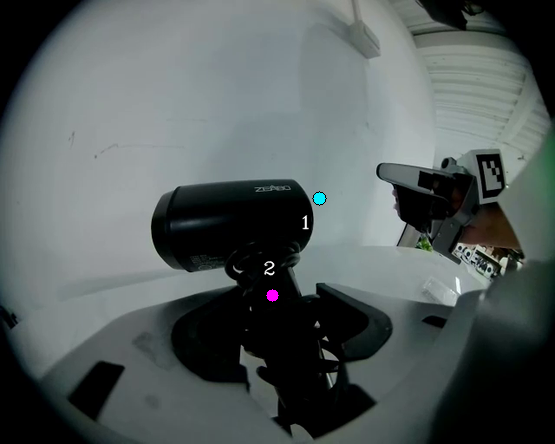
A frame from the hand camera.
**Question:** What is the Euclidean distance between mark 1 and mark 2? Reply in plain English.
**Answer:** I get 23.0 centimeters.

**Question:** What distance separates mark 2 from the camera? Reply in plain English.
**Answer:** It's 9.0 centimeters away.

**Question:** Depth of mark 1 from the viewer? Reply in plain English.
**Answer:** Approximately 27.4 centimeters.

